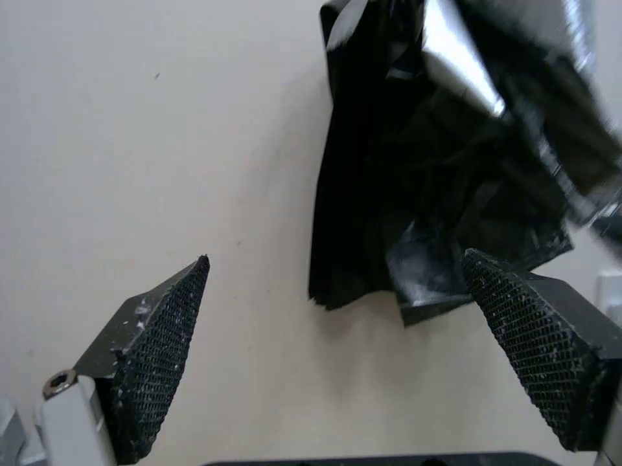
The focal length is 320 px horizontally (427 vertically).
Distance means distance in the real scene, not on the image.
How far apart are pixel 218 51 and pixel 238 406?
14.58 inches

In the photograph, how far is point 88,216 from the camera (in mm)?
409

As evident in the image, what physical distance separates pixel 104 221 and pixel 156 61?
170 mm

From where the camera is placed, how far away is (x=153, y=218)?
416 millimetres

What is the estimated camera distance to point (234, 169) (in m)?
0.417

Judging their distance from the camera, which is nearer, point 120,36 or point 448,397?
point 120,36

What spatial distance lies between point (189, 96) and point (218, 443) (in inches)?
14.70

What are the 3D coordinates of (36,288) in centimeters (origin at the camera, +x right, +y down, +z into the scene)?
(-36.5, 5.2, 41.6)

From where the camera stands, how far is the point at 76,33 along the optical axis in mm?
380

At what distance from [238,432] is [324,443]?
13.1cm

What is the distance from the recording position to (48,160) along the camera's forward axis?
39.5cm

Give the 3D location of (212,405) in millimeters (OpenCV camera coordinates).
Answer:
(-144, 185, 460)

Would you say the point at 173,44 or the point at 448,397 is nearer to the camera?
the point at 173,44

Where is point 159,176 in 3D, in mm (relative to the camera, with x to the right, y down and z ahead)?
(-197, -59, 410)

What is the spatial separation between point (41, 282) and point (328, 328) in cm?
38.9

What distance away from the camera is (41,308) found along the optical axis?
0.420 m

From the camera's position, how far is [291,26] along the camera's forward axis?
399mm

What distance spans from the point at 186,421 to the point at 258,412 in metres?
0.105

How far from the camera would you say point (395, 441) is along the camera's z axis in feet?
1.622

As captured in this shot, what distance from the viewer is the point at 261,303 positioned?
17.49 inches

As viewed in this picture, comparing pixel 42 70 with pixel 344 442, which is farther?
pixel 344 442
